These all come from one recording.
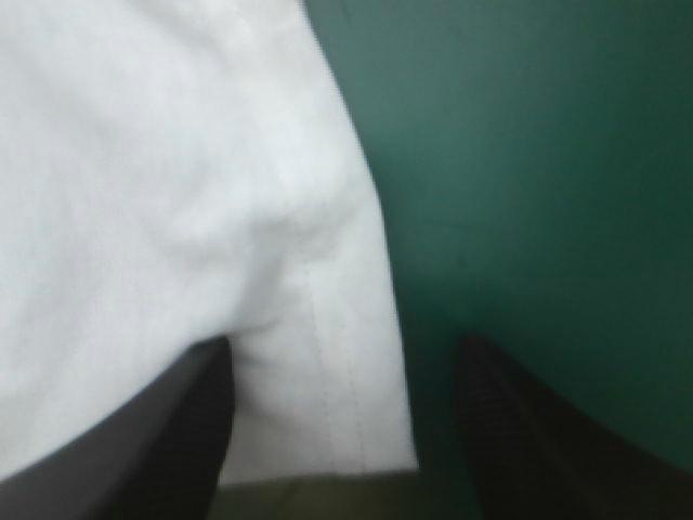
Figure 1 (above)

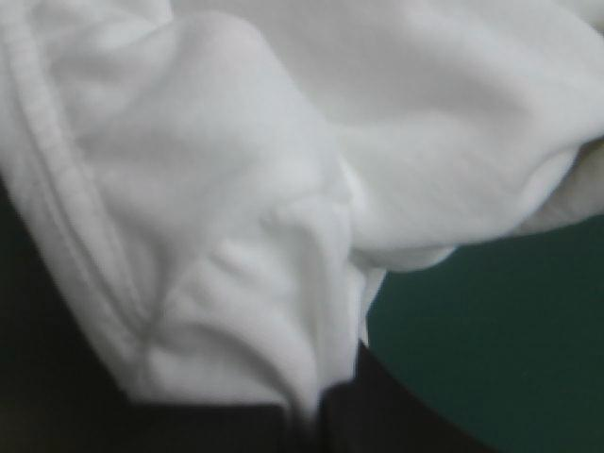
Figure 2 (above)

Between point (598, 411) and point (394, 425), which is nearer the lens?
Point (394, 425).

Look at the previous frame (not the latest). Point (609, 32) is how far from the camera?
Around 11.4cm.

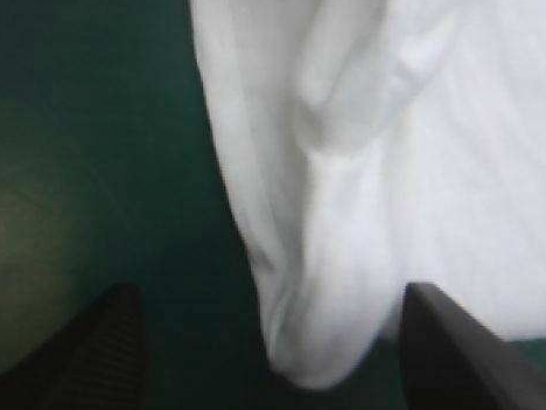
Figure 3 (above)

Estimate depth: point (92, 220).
Around 13.1cm.

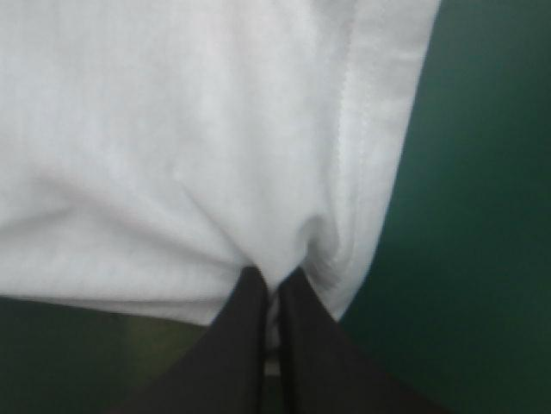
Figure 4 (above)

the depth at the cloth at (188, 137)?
Around 11.4cm.

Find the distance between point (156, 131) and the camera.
Around 11.5cm.

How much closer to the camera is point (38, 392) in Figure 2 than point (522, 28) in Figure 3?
2.7cm.

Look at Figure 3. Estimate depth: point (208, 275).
Around 13.4cm.

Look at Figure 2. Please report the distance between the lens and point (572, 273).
Around 15.0cm.

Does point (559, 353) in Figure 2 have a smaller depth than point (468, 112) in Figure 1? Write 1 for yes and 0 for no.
0

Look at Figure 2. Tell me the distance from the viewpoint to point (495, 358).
Around 14.3cm.

